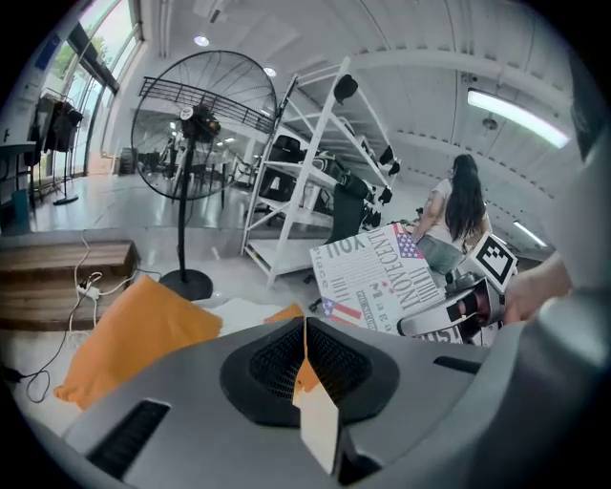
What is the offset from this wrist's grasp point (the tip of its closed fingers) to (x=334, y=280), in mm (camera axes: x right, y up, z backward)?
(34, 4, -92)

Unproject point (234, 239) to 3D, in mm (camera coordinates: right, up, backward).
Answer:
(-760, 70, -1448)

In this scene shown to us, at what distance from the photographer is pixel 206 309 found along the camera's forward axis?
571mm

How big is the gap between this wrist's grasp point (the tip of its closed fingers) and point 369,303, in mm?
102

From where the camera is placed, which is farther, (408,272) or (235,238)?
(235,238)

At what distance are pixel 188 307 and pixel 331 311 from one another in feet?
1.89

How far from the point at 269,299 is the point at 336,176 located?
49.06 inches

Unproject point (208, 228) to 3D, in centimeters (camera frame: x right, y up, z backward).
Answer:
(-91.7, 16.1, -121.1)

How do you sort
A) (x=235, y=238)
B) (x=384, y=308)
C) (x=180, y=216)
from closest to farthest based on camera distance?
1. (x=384, y=308)
2. (x=180, y=216)
3. (x=235, y=238)

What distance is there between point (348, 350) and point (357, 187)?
4.396ft

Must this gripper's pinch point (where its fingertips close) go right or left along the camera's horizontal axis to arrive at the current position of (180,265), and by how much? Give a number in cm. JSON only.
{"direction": "left", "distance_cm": 84.0}

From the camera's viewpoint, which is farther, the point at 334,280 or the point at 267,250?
the point at 267,250

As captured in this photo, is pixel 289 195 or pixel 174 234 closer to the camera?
pixel 174 234

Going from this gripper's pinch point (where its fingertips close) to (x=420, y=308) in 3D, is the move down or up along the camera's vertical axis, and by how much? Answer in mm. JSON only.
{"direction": "down", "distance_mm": 30}

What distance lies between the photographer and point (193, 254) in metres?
1.18

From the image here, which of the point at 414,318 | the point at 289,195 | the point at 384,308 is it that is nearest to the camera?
the point at 414,318

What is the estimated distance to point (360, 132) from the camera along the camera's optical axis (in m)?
1.49

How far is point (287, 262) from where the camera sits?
1.38 meters

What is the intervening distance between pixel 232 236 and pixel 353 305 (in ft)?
4.93

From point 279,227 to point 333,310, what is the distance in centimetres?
182.6

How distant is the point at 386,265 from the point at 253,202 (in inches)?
55.21

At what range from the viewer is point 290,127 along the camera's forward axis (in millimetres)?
1201

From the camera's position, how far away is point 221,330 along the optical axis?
532mm

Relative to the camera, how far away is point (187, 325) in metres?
0.38

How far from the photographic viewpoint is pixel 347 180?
1171 mm

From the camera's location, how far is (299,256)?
5.244 ft

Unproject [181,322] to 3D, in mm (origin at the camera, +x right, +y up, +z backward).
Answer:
(-419, -260, -365)
